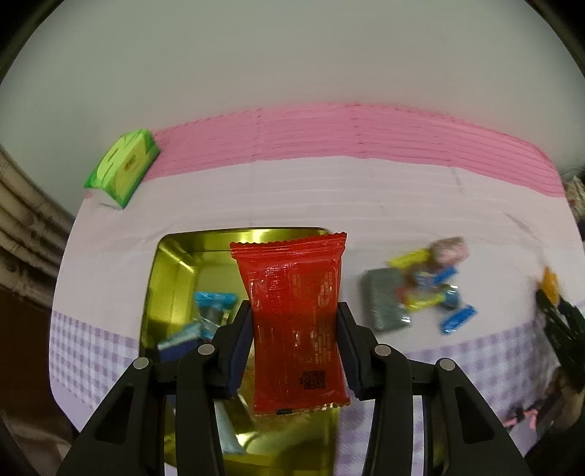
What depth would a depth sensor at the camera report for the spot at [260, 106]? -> Approximately 354 mm
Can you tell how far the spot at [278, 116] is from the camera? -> Approximately 337 mm
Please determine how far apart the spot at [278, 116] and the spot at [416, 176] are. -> Approximately 242 mm
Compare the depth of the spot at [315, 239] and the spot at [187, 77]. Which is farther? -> The spot at [187, 77]
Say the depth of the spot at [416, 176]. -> Approximately 265 mm
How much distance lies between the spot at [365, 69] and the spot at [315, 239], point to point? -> Approximately 345 mm
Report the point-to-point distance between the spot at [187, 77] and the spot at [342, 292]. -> Approximately 424 mm
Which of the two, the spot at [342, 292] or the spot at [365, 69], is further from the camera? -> The spot at [365, 69]
